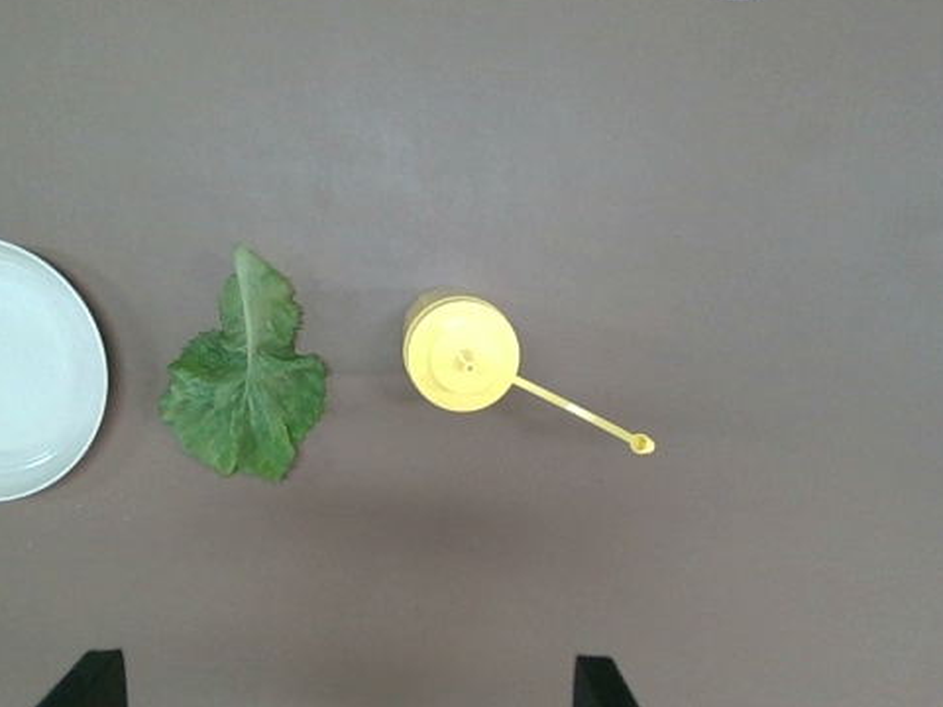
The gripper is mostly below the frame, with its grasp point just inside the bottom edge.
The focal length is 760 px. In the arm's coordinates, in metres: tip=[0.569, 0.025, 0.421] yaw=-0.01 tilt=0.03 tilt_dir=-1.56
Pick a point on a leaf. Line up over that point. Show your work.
Leaf: at (242, 399)
Going straight down, the gripper lands at: (387, 396)
Error right in the image: about -0.107 m
Error up in the image: about 0.002 m
Image right, in the arm's axes = (cos(yaw), sin(yaw)) = (cos(-0.01), sin(-0.01)) = (1.000, -0.010)
Image up, in the arm's axes = (-sin(yaw), cos(yaw)) = (0.010, 1.000)
Move = error right * image right + error up * image up = -0.107 * (1.000, -0.010) + 0.002 * (0.010, 1.000) = (-0.107, 0.003) m
New position = tip + move = (0.569, 0.025) + (-0.107, 0.003) = (0.462, 0.028) m
Length of the move = sqrt((-0.107)^2 + 0.003^2) = 0.107 m
Lined up before the move (within 0.02 m)? 0.107 >= 0.02, so no
